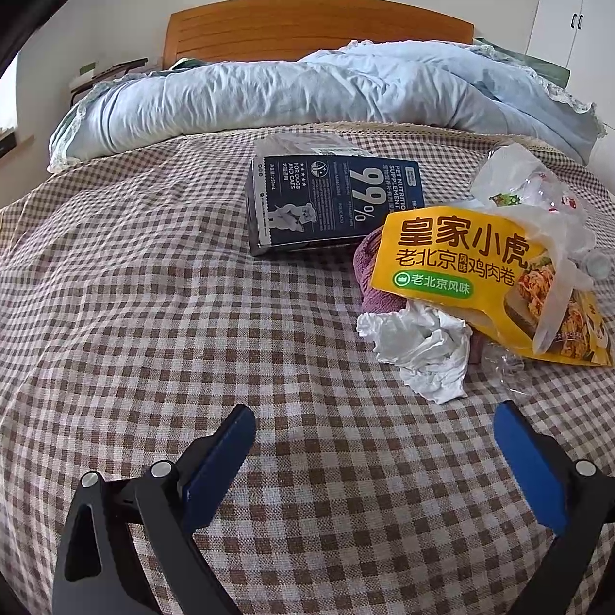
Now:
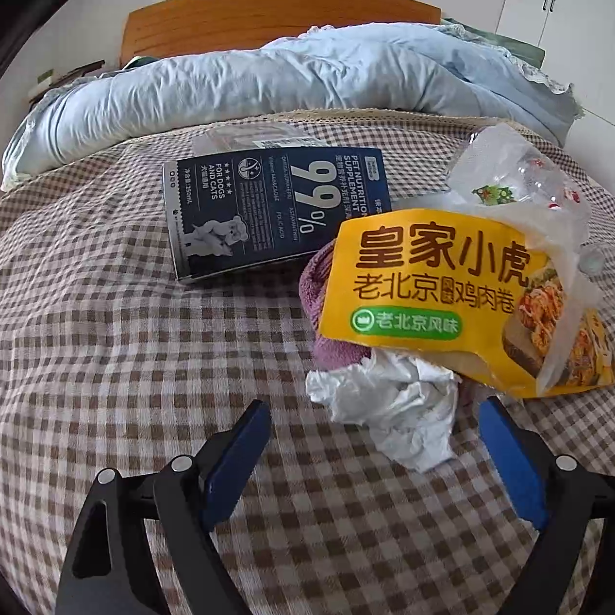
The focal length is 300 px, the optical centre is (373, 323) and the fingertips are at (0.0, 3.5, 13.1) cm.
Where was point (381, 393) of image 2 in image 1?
[411, 336]
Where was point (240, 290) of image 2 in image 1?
[302, 263]
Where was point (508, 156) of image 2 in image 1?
[519, 171]
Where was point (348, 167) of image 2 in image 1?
[392, 174]
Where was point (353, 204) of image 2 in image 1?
[395, 202]
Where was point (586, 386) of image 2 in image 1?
[580, 360]
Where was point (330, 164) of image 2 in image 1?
[379, 171]
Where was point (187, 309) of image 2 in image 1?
[258, 273]
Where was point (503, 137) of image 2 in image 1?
[515, 155]
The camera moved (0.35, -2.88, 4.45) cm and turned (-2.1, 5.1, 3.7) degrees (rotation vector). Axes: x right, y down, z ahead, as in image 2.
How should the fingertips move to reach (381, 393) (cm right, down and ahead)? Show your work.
In image 1: (411, 336)
Lens distortion: small
Corrected for the turn = (411, 336) rotated by (2.1, -5.1, -3.7) degrees = (384, 323)
Shift in y = 323 - 393 = -70 px
Pixels from centre = 323 - 323 = 0 px
Depth = (focal length · move down - pixels from centre · move ahead) / shift = (300 · (-2.88) - 0 · 4.45) / (-70) = (-864 - 0) / (-70) = -864 / (-70) = 12.3 cm
Right of the camera = (x - centre x) · depth / focal length = (381 - 373) · 12.3 / 300 = 0.3 cm
Down from the camera = (y - centre y) · depth / focal length = (393 - 323) · 12.3 / 300 = 2.9 cm
From the fingertips = (right, down, depth) - fingertips = (0.3, 2.9, 12.3) - (0.0, 3.5, 13.1) = (0.3, -0.6, -0.8) cm
Is that point where the fingertips would close? yes
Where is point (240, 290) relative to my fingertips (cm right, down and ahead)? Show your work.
In image 1: (302, 263)
Lens distortion: small
Corrected for the turn = (302, 263) rotated by (2.1, -5.1, -3.7) degrees = (268, 256)
Shift in y = 256 - 290 = -34 px
Pixels from centre = 256 - 323 = -67 px
Depth = (focal length · move down - pixels from centre · move ahead) / shift = (300 · (-2.88) - (-67) · 4.45) / (-34) = (-864 - (-298.15)) / (-34) = -565.85 / (-34) = 16.6 cm
Right of the camera ≈ -8.0 cm
Down from the camera ≈ -2.0 cm
From the fingertips = (right, down, depth) - fingertips = (-8.0, -2.0, 16.6) - (0.0, 3.5, 13.1) = (-8.0, -5.5, 3.5) cm
Is that point where the fingertips would close? no
